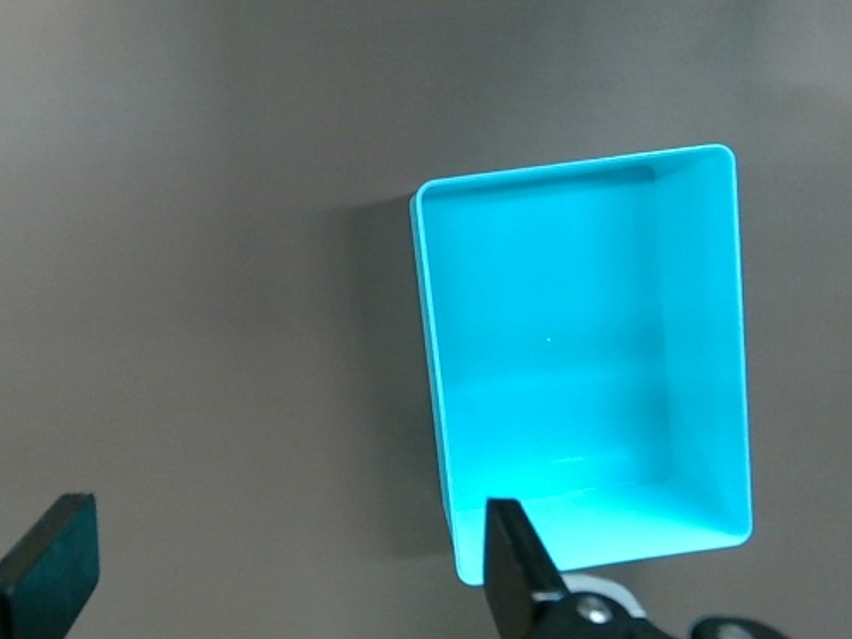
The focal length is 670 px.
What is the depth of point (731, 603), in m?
0.63
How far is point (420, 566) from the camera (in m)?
0.61
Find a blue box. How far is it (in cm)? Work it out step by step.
Position in the image: (582, 302)
Edges: (570, 164), (614, 560)
Span in the image = √((614 - 570)² + (560 - 164)²) = 398 px
True span ≈ 32.2 cm
Distance from the camera = focal length × true span / span in the image = 670 × 32.2 / 398 = 54.2 cm
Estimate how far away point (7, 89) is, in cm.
55.1
